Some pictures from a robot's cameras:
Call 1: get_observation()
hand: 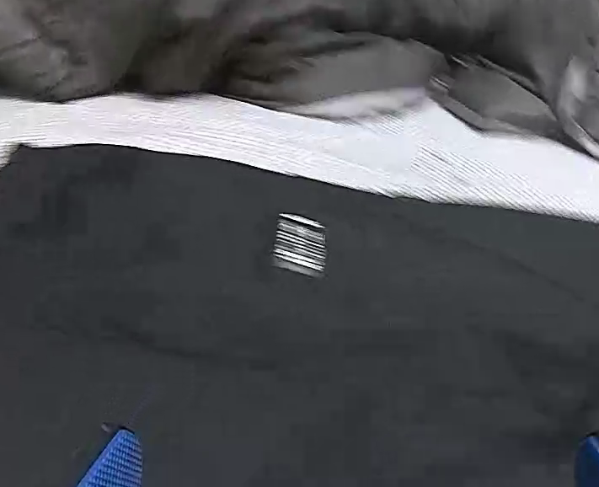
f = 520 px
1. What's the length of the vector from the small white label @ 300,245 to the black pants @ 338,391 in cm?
14.1 cm
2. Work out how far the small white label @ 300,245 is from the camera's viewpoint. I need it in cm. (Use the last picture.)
37.1 cm
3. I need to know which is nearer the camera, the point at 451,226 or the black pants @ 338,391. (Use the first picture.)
the black pants @ 338,391
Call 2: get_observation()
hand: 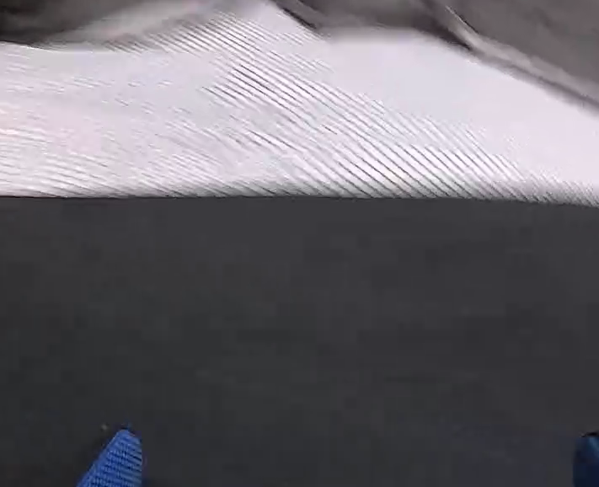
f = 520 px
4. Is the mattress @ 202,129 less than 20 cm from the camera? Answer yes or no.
no
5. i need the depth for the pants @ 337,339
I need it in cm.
20.3 cm
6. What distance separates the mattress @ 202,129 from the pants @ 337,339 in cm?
20.4 cm
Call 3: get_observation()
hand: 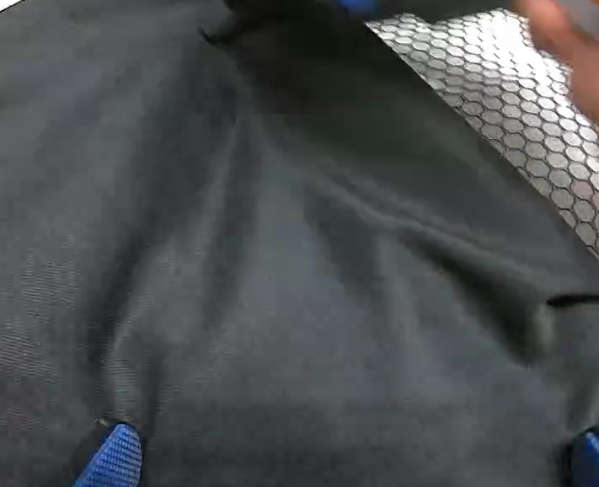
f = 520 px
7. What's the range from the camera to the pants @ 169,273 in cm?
15.9 cm
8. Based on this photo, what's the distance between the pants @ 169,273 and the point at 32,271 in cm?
4.6 cm
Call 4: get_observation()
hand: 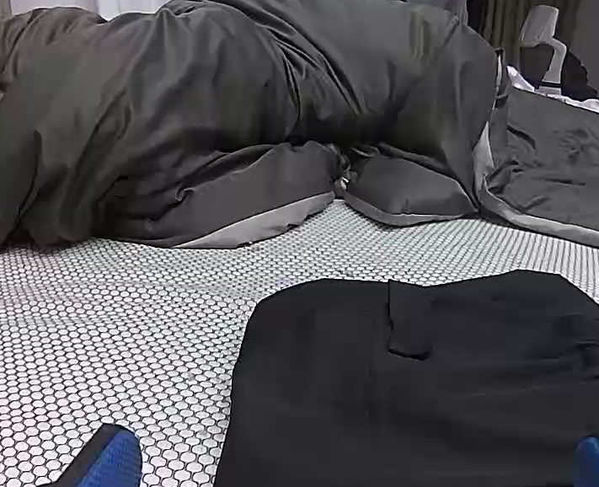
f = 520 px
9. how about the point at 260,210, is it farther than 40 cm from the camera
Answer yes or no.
yes
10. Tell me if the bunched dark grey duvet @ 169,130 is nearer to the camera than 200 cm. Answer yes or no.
yes
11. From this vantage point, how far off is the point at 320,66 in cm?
82.2 cm
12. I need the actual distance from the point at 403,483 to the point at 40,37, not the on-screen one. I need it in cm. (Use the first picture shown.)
69.4 cm
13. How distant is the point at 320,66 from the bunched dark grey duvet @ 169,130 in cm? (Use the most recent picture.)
29.5 cm
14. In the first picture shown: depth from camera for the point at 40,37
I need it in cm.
61.8 cm
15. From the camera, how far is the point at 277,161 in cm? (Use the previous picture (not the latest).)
19.0 cm
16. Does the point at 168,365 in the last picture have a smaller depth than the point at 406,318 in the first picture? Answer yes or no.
no
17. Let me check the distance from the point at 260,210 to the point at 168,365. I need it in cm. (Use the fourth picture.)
32.9 cm
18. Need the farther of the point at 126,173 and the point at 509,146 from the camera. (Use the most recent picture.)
the point at 509,146
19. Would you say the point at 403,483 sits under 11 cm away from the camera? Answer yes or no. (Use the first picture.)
no
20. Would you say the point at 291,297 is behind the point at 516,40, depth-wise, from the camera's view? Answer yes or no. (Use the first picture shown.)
no
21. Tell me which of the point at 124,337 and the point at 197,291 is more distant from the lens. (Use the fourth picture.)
the point at 197,291
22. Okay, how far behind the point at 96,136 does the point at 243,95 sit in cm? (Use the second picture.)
7.7 cm
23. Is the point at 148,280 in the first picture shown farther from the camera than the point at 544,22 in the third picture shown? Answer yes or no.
yes
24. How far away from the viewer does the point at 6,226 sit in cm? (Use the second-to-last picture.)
16.3 cm
